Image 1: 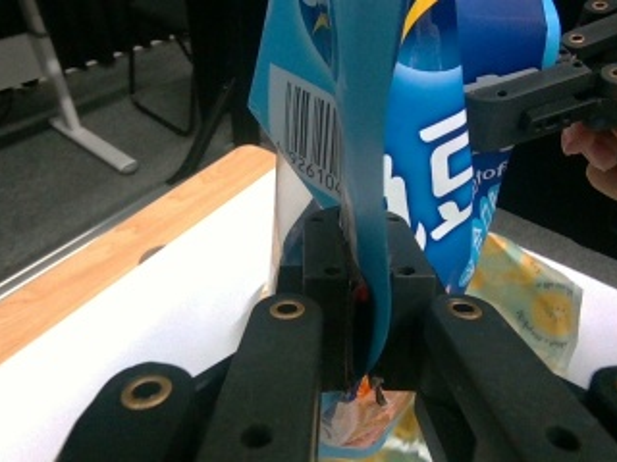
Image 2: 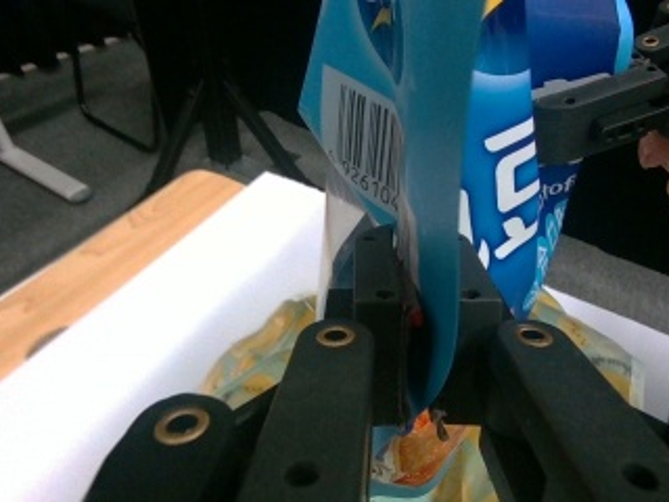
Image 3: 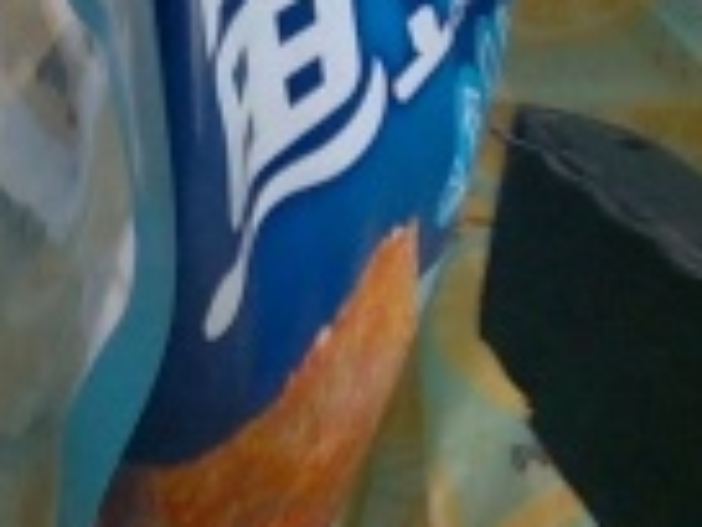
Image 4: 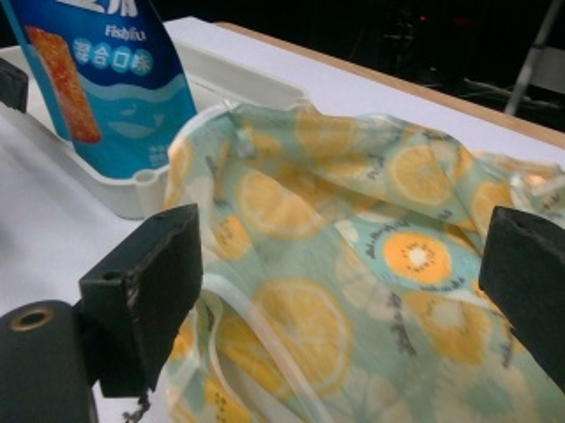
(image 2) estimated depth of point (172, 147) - 55.2 inches.
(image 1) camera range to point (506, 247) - 14.6 inches.
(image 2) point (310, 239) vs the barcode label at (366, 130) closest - The barcode label at (366, 130).
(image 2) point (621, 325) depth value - 14.8 inches.
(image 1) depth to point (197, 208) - 21.1 inches.
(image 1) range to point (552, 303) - 14.1 inches.
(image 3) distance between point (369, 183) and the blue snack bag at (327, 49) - 0.9 inches.
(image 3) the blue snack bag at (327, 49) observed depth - 5.0 inches.
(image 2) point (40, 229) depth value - 52.6 inches.
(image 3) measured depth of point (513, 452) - 8.7 inches.
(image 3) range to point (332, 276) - 5.5 inches.
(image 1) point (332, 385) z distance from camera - 3.3 inches.
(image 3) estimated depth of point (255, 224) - 4.8 inches.
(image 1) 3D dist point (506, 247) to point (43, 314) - 17.5 inches.
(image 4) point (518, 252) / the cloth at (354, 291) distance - 3.5 inches.
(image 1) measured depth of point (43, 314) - 16.2 inches.
